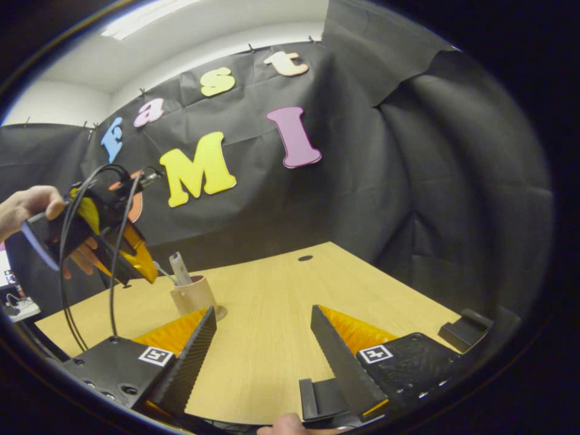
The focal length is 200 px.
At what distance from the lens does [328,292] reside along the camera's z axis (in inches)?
14.64

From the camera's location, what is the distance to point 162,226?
0.74 metres

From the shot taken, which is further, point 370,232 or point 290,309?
point 370,232

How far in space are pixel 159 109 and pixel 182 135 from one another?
0.35m

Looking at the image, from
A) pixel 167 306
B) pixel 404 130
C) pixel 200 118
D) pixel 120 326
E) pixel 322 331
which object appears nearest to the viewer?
pixel 322 331

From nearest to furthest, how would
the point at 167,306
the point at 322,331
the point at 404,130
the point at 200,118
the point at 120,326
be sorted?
the point at 322,331 < the point at 120,326 < the point at 167,306 < the point at 404,130 < the point at 200,118

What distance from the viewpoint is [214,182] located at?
742 mm

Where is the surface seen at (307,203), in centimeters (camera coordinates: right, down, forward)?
(6.7, -5.9, 73.9)

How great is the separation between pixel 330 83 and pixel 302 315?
3.393 ft

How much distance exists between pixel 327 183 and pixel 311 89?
524mm

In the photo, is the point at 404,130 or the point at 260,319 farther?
the point at 404,130

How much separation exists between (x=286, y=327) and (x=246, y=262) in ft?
1.69

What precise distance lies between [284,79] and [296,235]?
0.87 metres

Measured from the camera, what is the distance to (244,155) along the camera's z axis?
0.73 meters

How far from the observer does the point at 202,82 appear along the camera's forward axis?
0.75 meters

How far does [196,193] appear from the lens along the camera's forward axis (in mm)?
746

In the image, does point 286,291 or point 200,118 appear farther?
point 200,118

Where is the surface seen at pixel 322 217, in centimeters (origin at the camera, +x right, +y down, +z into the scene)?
(12.7, 0.1, 74.7)

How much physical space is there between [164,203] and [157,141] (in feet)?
1.33

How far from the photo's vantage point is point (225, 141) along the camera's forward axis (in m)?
0.75

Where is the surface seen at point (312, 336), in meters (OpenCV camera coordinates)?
(0.042, 0.202, 0.240)

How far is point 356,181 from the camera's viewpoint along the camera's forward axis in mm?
721

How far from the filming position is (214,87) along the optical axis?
0.76 metres
